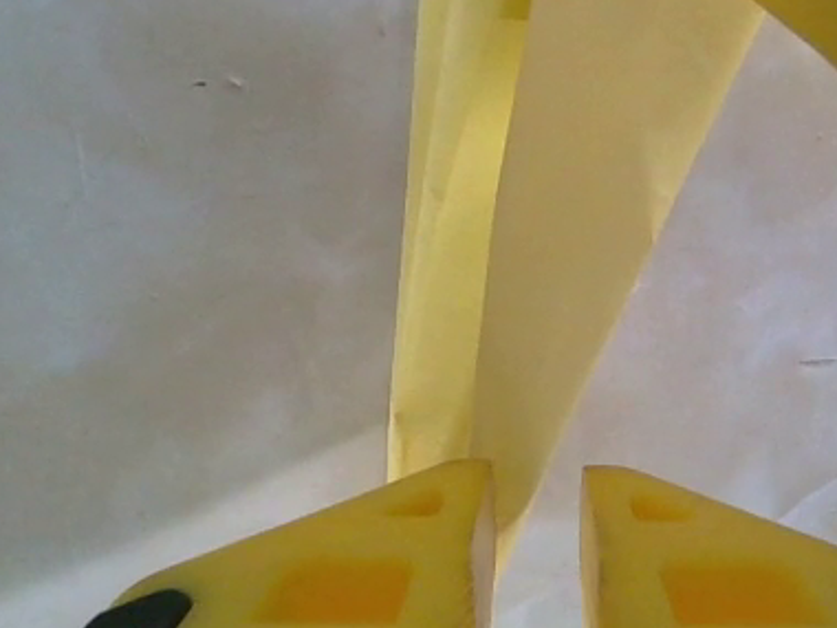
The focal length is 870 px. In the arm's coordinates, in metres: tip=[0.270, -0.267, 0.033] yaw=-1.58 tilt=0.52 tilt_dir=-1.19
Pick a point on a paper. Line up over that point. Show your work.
Paper: at (569, 206)
Where the gripper would land: (470, 426)
Offset right in the image ≈ 0.013 m
Offset up in the image ≈ 0.027 m
Image right, in the arm's axes = (cos(yaw), sin(yaw)) = (cos(-1.58), sin(-1.58)) = (-0.009, -1.000)
Image up, in the arm's axes = (-sin(yaw), cos(yaw)) = (1.000, -0.009)
Move = offset right × image right + offset up × image up = 0.013 × (-0.009, -1.000) + 0.027 × (1.000, -0.009) = (0.027, -0.013) m
New position = tip + move = (0.270, -0.267) + (0.027, -0.013) = (0.297, -0.280) m
Distance to move = √(0.027² + (-0.013)²) = 0.030 m
Lined up before the move (within 0.02 m)? 0.030 ≥ 0.02, so no
